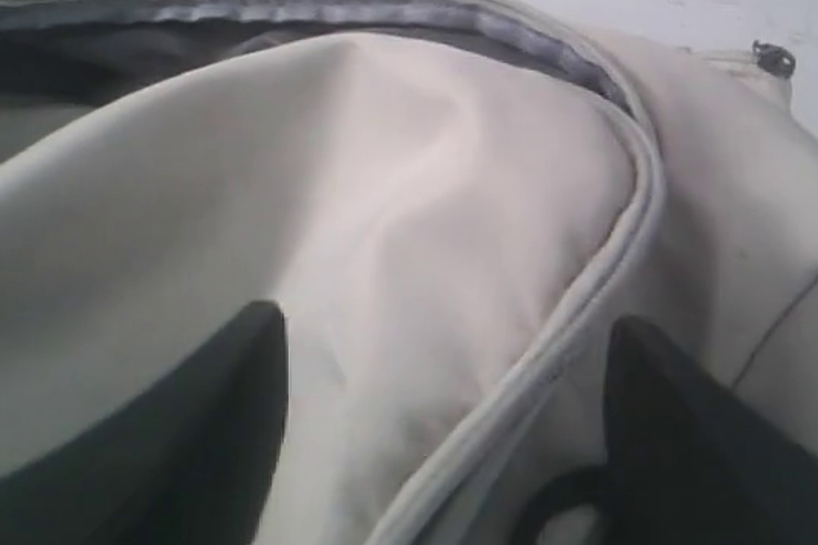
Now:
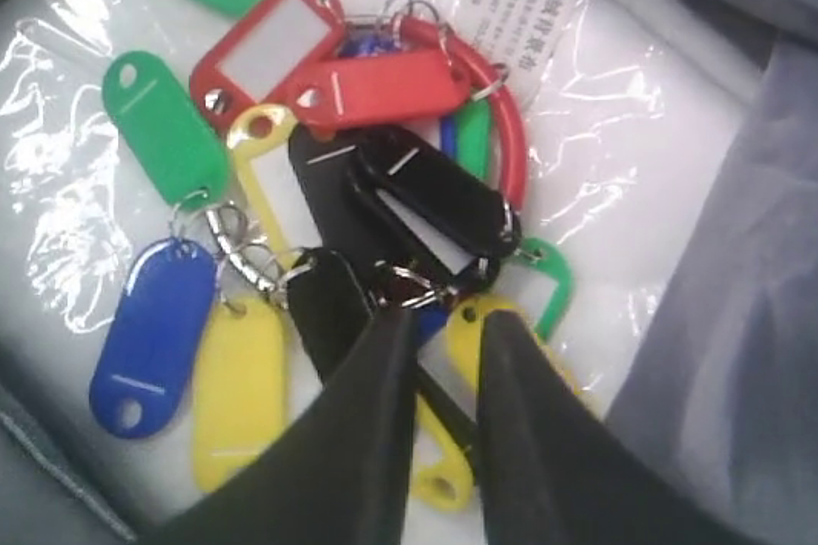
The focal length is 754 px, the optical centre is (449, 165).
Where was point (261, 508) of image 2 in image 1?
on the gripper
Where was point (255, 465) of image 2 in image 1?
on the gripper
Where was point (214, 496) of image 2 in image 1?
on the gripper
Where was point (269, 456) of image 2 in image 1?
on the gripper
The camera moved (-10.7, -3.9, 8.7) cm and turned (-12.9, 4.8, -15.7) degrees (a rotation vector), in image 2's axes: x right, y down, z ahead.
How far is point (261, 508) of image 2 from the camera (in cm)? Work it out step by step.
Match in image 1: it moves with the camera, so can't triangulate
Depth ≈ 6.5 cm
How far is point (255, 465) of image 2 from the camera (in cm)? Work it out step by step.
Match in image 1: it moves with the camera, so can't triangulate
Depth ≈ 7.4 cm
